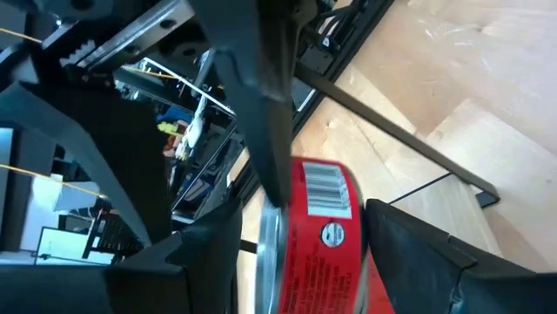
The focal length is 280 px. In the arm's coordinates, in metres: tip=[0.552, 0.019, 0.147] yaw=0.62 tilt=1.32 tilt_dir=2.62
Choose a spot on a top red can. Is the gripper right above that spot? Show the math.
Top red can: at (318, 244)
Going straight down, the gripper lands at: (513, 280)
Error right in the image ≈ 0.007 m (as if seen from straight overhead; perspective puts the point's pixel left of the landing spot)
Error up in the image ≈ -0.019 m (as if seen from straight overhead; perspective puts the point's pixel above the landing spot)
Image right, in the arm's axes = (cos(yaw), sin(yaw)) = (cos(0.62), sin(0.62)) = (0.814, 0.581)
Image up, in the arm's axes = (-sin(yaw), cos(yaw)) = (-0.581, 0.814)
Move = error right * image right + error up * image up = 0.007 * (0.814, 0.581) + (-0.019) * (-0.581, 0.814) = (0.017, -0.011) m
New position = tip + move = (0.552, 0.019) + (0.017, -0.011) = (0.569, 0.008) m
Length of the move = sqrt(0.017^2 + (-0.011)^2) = 0.02025 m
Lined up (within 0.02 m)? 0.02025 >= 0.02, so no
